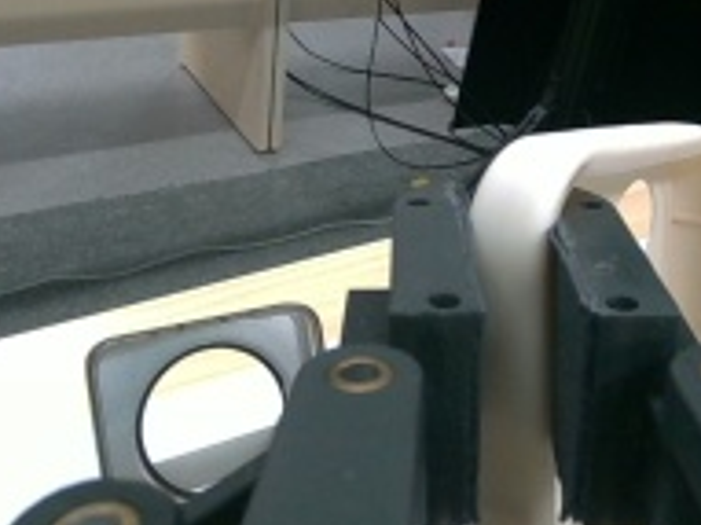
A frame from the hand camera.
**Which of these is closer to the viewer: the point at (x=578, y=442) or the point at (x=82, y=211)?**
point at (x=578, y=442)

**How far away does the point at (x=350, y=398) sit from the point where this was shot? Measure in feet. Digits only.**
0.2

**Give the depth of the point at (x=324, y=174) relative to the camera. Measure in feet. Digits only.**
6.1

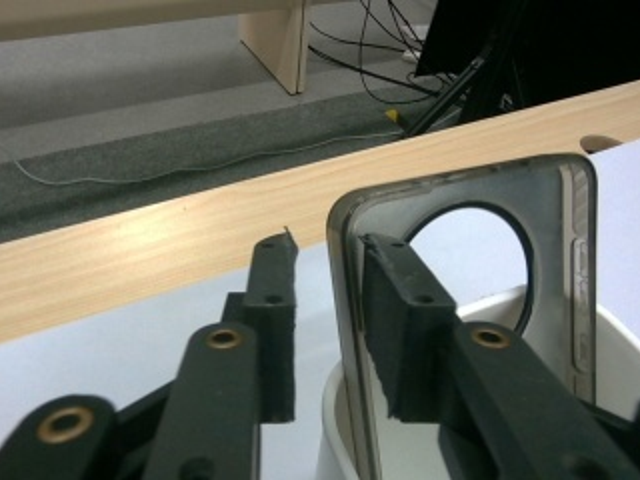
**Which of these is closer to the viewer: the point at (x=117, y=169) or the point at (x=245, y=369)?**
point at (x=245, y=369)

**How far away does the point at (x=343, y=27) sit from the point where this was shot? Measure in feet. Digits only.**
6.9

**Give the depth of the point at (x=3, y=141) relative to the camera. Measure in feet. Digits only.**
4.5

